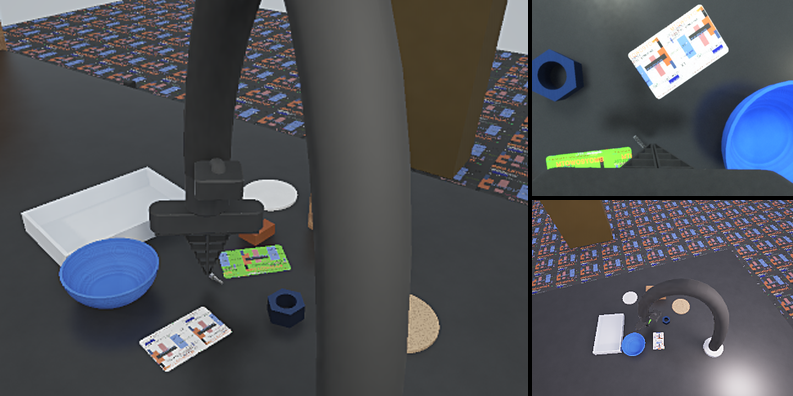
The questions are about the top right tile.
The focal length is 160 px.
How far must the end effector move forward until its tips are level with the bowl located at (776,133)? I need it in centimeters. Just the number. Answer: 1.5
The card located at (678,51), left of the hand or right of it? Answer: right
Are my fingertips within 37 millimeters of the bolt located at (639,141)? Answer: Yes.
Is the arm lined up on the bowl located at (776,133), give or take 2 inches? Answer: No.
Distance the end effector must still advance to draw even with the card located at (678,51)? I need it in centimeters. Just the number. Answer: 1.5
